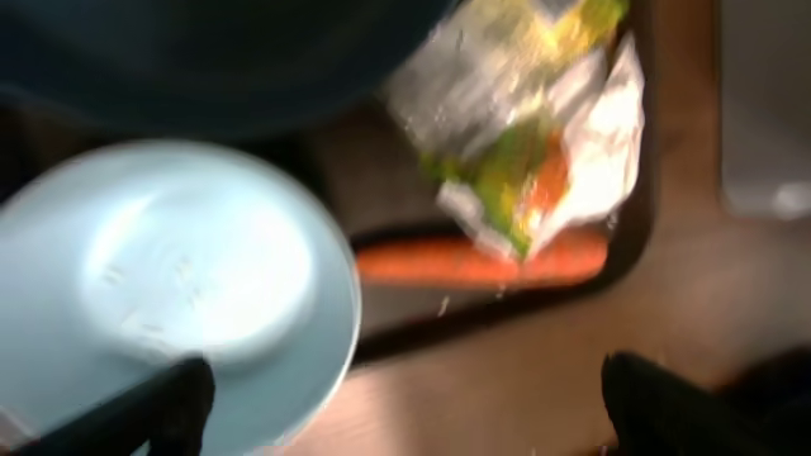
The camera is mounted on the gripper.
> Suppose the light-blue bowl at (175, 255) and a cup placed at the exact middle of the image trade positions. Which way does the light-blue bowl at (175, 255) travel, left or right?
right
> Does the light-blue bowl at (175, 255) appear somewhere other than right of the photo's centre?
yes
